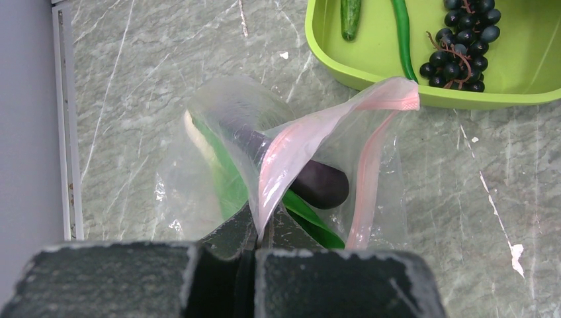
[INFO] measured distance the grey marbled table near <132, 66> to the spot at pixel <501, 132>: 50.1 centimeters
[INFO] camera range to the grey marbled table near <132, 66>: 42.7 centimeters
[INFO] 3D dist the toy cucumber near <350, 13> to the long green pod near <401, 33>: 6.9 centimeters
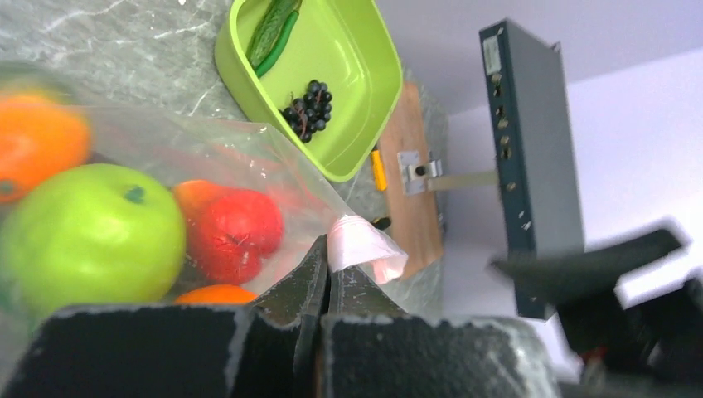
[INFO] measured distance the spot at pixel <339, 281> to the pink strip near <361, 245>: 2.8 centimeters
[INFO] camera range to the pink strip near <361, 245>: 12.1 centimeters
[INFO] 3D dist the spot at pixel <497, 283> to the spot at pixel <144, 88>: 82.4 centimeters
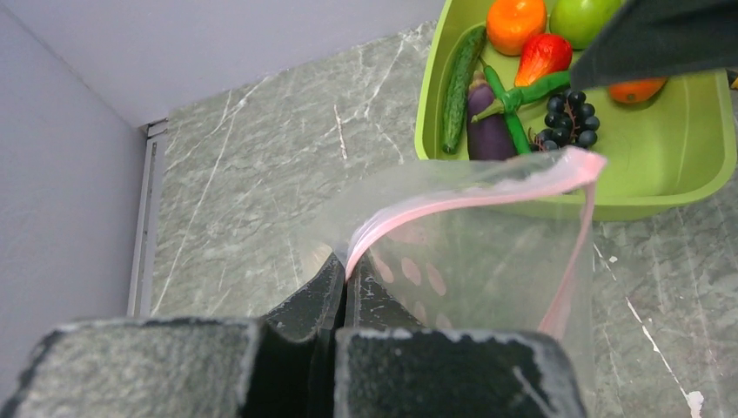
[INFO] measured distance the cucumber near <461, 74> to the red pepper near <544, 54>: 9.8 centimeters
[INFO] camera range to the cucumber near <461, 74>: 47.7 centimeters
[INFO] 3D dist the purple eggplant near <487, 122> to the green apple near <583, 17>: 19.0 centimeters
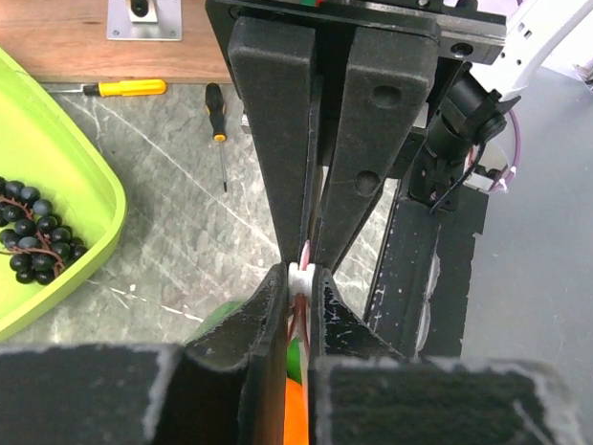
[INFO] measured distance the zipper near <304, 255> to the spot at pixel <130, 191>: 41.5 centimeters
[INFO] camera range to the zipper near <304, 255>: 14.8 centimeters
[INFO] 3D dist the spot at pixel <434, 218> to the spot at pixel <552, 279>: 17.7 centimeters
